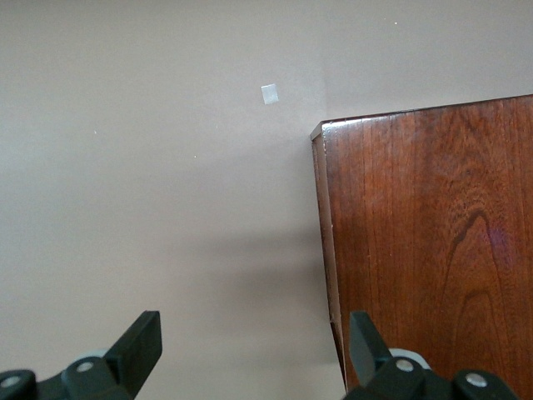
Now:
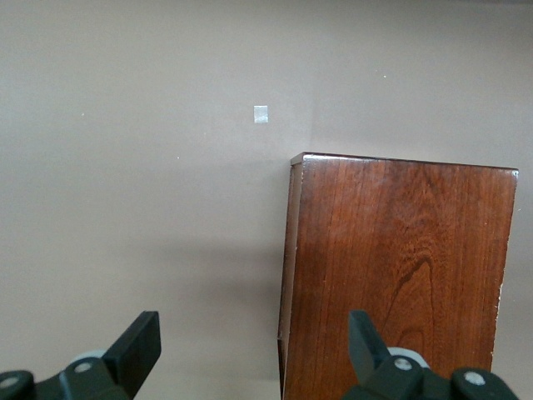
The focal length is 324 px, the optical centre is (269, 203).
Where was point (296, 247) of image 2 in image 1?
[331, 225]
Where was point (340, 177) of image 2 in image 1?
[366, 140]
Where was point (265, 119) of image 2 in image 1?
[275, 98]
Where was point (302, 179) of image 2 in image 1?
[325, 151]
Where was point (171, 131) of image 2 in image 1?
[183, 130]
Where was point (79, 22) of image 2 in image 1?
[73, 41]
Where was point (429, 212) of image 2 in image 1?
[474, 159]
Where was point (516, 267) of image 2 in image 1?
out of view
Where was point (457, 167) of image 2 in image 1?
[500, 103]
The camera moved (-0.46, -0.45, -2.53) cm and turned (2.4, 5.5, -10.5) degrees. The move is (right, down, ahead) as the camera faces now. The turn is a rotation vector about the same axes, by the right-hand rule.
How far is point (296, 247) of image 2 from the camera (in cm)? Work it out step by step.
Match in image 1: (331, 225)
Lens distortion: small
Without the rotation = (331, 225) rotated by (-2.4, -5.5, 10.5) degrees = (293, 246)
Parallax in x = 293 − 296 = -3 px, too small to triangulate
Depth ≈ 38.2 cm
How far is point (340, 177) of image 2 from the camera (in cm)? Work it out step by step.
Match in image 1: (366, 140)
Lens distortion: small
Without the rotation = (366, 140) rotated by (-2.4, -5.5, 10.5) degrees = (341, 171)
Parallax in y = 171 − 177 = -6 px, too small to triangulate
Depth ≈ 37.4 cm
